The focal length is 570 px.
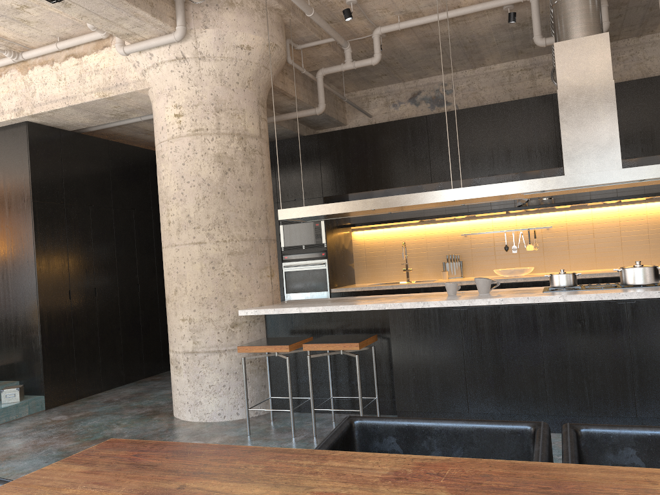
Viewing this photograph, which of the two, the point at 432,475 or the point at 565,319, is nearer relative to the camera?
the point at 432,475

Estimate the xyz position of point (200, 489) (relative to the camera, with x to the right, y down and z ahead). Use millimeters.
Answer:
(-322, 601, 1419)

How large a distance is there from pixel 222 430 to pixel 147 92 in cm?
314

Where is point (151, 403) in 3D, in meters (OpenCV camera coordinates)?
(-1.83, 1.60, 5.84)

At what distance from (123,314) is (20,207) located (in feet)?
5.80

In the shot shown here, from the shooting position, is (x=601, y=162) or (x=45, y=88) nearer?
(x=601, y=162)

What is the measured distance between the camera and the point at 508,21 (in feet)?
20.7

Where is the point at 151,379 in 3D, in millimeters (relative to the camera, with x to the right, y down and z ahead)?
(-2250, 1666, 7189)

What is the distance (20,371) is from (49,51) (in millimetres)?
3287

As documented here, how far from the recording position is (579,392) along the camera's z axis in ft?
12.7

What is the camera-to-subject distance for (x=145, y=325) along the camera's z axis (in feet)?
24.3

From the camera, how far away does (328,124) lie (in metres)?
8.39

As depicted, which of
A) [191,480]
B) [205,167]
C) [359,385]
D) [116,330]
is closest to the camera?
[191,480]

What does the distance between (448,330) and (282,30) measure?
10.6 feet

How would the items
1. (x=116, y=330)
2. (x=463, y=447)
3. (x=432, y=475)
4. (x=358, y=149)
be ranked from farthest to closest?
(x=358, y=149) → (x=116, y=330) → (x=463, y=447) → (x=432, y=475)

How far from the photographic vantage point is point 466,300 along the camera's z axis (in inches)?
164

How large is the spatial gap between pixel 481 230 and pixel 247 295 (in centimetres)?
396

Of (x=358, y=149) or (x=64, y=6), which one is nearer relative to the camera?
(x=64, y=6)

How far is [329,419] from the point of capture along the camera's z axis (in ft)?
15.5

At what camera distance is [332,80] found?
7.89 meters

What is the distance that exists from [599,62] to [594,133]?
503 mm

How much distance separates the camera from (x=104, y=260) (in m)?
6.83

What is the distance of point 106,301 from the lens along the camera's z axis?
268 inches
